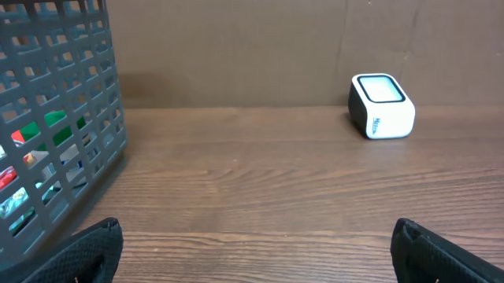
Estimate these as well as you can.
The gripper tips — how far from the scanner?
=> 43.0 cm.
